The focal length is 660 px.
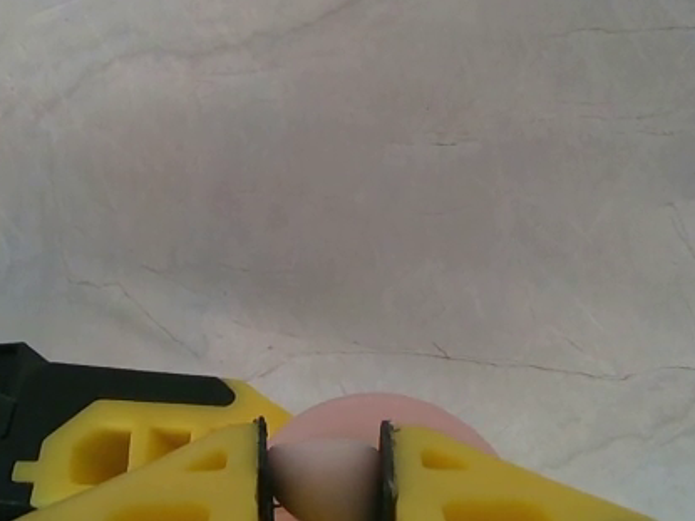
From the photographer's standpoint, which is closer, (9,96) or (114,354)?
(114,354)

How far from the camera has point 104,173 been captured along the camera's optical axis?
1.082 ft

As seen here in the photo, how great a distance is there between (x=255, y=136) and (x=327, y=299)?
0.081 meters

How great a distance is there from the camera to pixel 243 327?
11.28 inches

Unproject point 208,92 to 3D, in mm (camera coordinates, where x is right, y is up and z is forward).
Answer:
(-66, 80, 305)

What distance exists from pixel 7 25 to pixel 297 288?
258 millimetres

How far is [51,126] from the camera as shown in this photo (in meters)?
0.351

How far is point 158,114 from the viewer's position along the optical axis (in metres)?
0.318

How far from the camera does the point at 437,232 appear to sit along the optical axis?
0.253 m

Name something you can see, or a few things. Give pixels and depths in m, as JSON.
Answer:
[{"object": "pale pink earbud", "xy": [327, 479], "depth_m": 0.088}]

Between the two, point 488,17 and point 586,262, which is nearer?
point 586,262

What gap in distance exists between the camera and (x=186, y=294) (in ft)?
0.988

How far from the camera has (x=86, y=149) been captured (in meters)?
0.337

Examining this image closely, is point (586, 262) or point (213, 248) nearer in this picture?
point (586, 262)

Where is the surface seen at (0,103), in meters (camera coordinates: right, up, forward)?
(-0.204, 0.093, 0.371)

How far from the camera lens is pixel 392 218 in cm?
26.1

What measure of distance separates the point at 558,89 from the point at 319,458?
0.190 meters

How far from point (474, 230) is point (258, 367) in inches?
4.25
